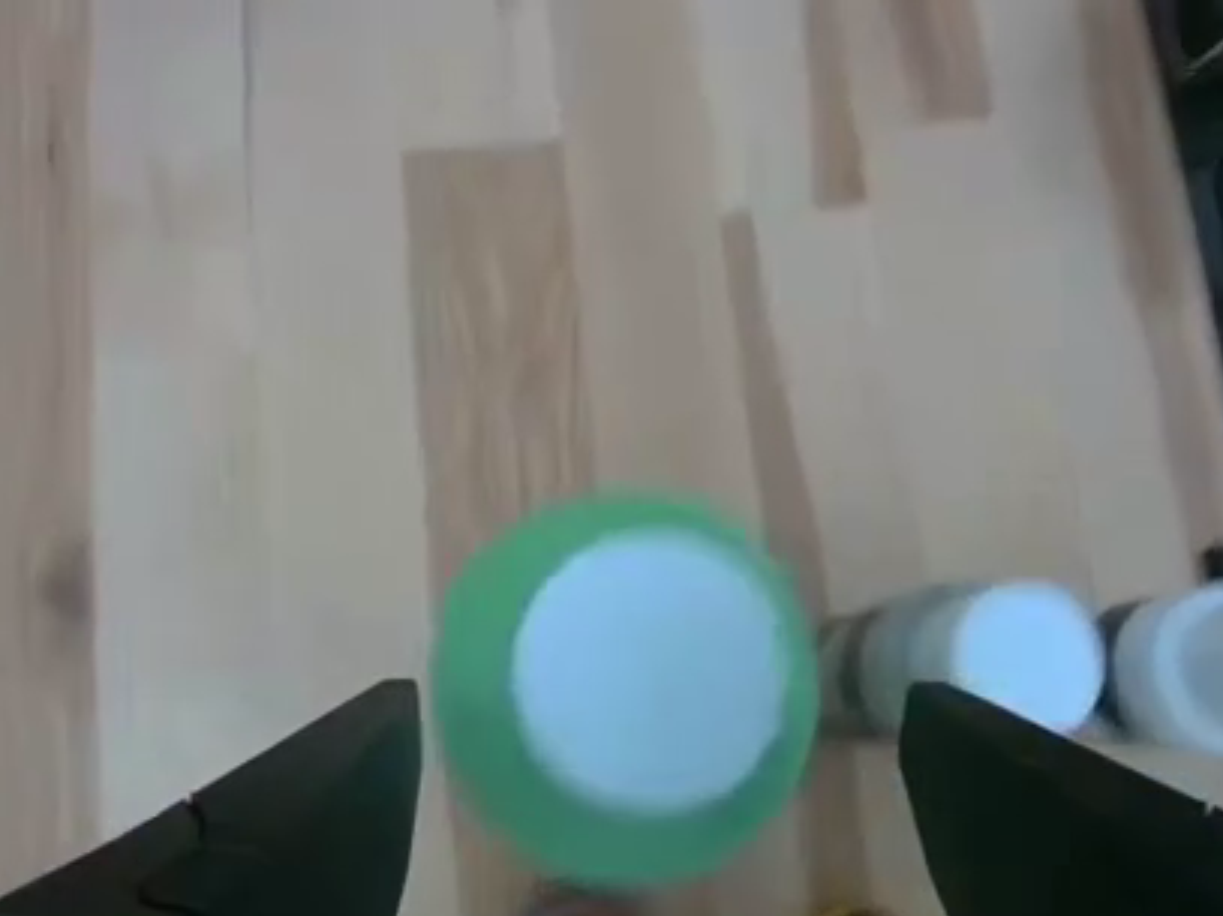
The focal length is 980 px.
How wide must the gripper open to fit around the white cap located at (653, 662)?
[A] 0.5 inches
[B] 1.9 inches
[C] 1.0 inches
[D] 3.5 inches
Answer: C
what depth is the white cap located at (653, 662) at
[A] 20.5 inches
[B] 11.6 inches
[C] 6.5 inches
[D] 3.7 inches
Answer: D
